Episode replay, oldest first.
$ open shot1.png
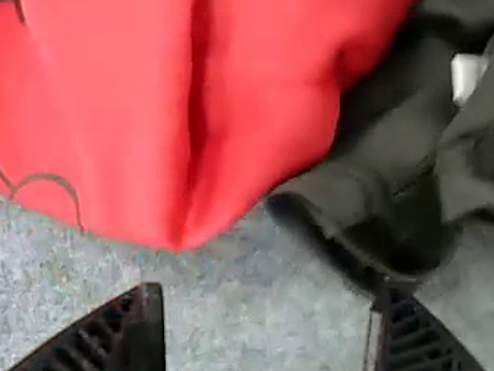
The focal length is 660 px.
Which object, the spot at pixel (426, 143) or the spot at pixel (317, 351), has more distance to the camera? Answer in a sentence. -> It would be the spot at pixel (317, 351).
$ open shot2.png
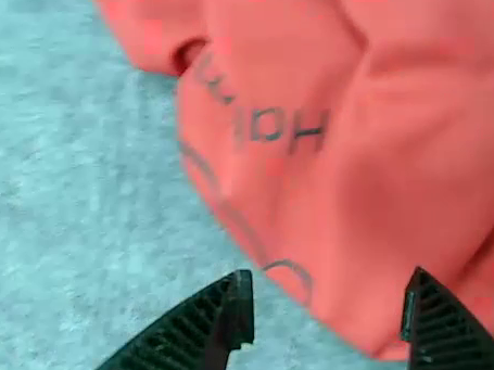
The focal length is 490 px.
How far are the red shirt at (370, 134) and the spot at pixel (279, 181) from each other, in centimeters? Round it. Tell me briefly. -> Around 4cm.
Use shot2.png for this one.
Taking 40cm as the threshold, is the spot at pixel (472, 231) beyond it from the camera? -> No
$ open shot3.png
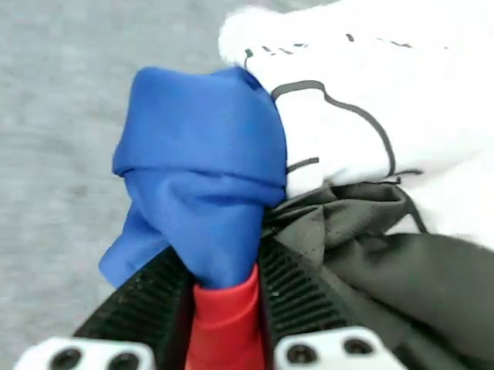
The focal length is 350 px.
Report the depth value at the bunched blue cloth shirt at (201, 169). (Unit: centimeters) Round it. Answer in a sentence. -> The bunched blue cloth shirt at (201, 169) sits about 10cm away.
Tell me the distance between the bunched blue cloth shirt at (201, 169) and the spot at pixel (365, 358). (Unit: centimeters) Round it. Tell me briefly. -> Roughly 6cm in a straight line.
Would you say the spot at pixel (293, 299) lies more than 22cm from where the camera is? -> No
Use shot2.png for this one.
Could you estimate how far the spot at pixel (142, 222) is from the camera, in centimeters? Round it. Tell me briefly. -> Depth: 24cm.
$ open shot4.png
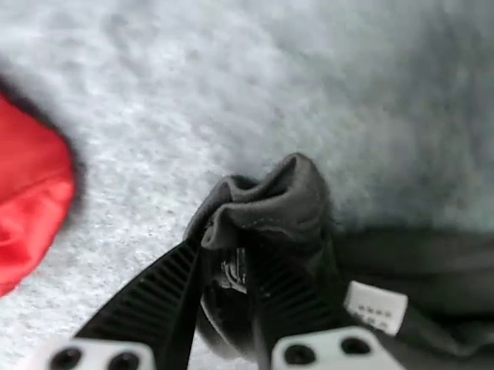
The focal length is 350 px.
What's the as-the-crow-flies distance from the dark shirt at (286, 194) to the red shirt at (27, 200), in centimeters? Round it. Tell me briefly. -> Estimated: 8cm.
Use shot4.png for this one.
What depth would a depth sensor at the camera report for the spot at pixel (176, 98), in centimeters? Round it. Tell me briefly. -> 10cm, roughly.
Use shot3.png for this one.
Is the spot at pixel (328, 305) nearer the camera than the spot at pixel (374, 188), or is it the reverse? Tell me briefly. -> Should be the spot at pixel (328, 305).
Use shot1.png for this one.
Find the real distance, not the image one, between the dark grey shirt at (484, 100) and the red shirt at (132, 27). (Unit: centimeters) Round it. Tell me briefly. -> Somewhere around 9cm.
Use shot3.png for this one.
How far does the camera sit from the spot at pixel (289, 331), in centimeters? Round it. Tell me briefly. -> 8cm, roughly.
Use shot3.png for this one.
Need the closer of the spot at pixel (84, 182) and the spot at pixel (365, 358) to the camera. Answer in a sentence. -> The spot at pixel (365, 358) is the nearer one.
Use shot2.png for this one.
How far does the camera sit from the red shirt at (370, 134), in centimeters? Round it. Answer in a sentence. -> Its depth is about 16cm.
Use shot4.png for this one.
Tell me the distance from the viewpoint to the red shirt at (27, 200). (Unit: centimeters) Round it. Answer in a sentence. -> Its depth is about 11cm.
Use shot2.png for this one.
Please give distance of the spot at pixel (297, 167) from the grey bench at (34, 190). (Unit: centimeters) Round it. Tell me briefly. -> Somewhere around 13cm.
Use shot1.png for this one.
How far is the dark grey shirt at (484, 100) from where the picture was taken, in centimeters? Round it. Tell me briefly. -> 17cm.
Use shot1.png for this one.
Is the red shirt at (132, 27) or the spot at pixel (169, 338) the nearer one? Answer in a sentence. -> The red shirt at (132, 27) is closer.
